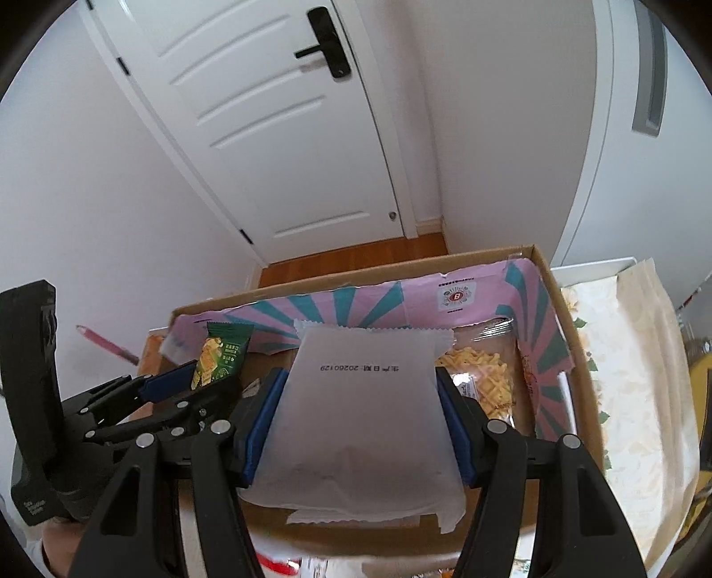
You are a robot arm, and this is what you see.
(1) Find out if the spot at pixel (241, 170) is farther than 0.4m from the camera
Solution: Yes
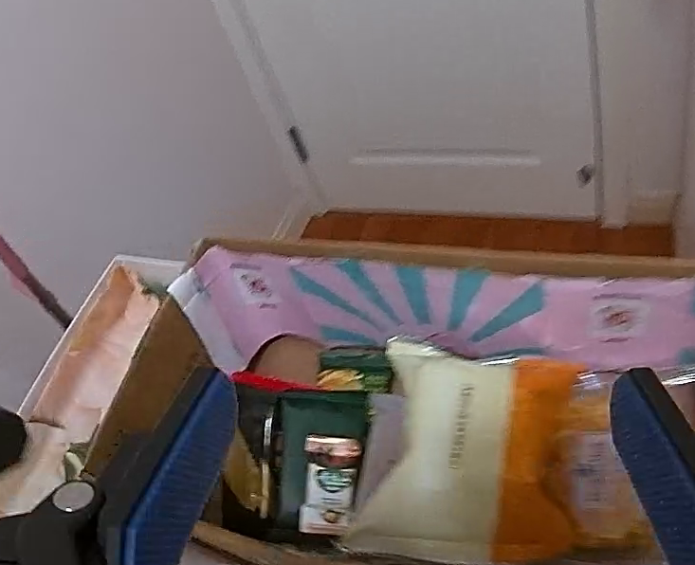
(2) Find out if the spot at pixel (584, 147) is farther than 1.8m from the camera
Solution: No
